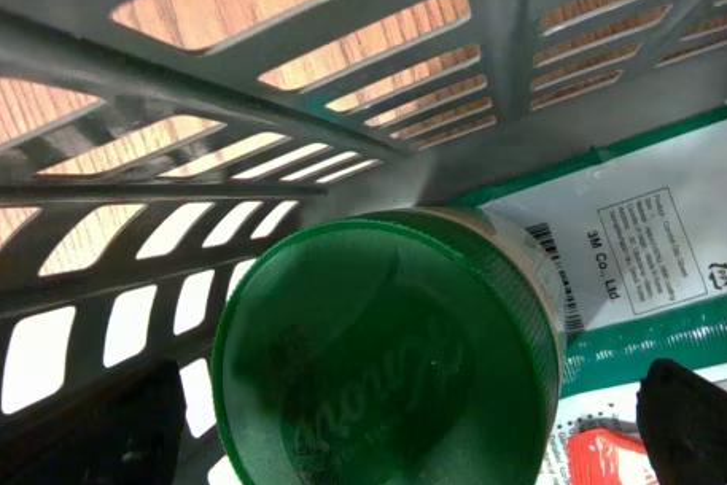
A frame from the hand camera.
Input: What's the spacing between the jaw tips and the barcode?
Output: My estimate: 8.5cm.
